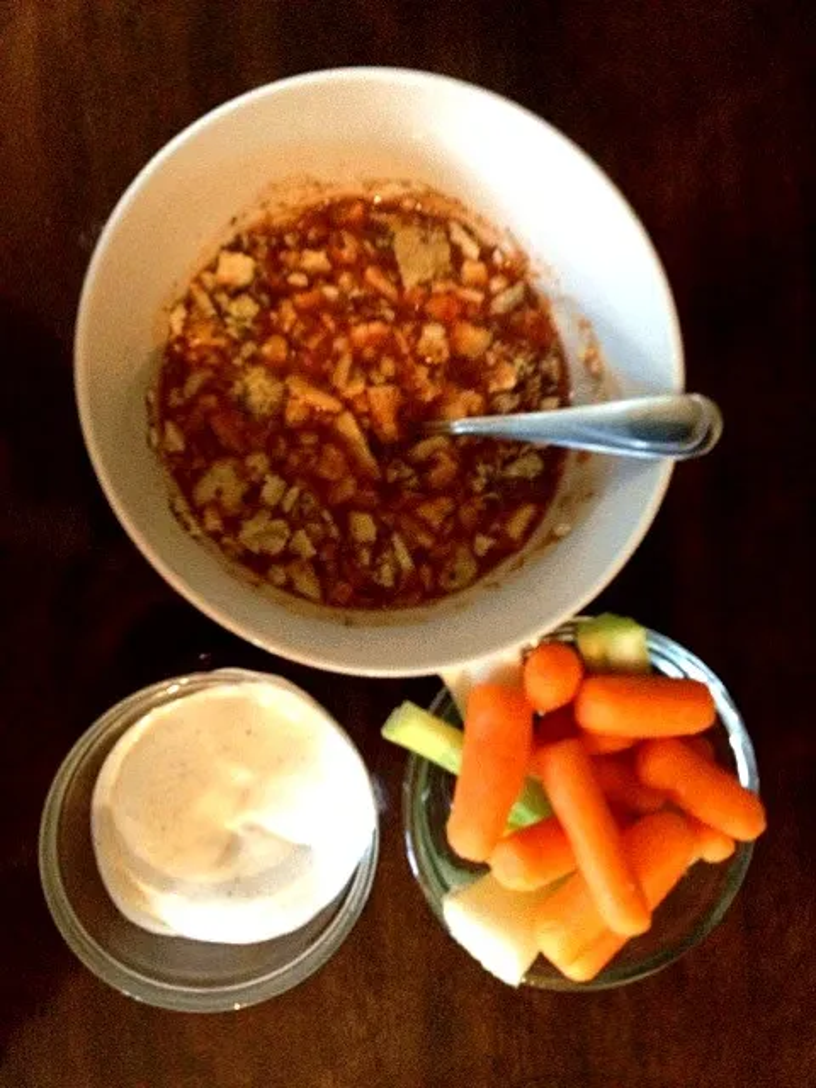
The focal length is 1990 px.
How far into the scene is the metal spoon, counting from the camera? (Unit: inches) Leave out the unit.
=> 19.4
Report the depth value at the baby carrot at (592,835). (Unit: inches) Leave out the unit.
=> 20.2
What's the depth to the spot at pixel (575,434)? (Unit: inches) Leave out the unit.
=> 19.7
Please determine how far apart the metal spoon at (606,427) and the baby carrot at (592,835) are. (Unit: inches) Leave out the unit.
=> 4.2
What's the straight distance from the spot at pixel (53,658) over to the white ceramic bowl at (366,150)? (Unit: inches) Leave out the unit.
=> 6.3
